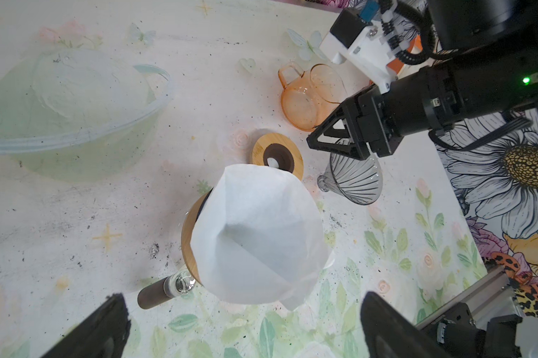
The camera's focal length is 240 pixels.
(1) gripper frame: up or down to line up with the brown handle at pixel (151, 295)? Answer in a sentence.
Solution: Shift down.
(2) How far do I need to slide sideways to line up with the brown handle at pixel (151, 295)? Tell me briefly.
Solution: Should be 9.6 cm to the left.
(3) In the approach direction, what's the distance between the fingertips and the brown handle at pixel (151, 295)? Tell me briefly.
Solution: 10.8 cm in the pointing direction.
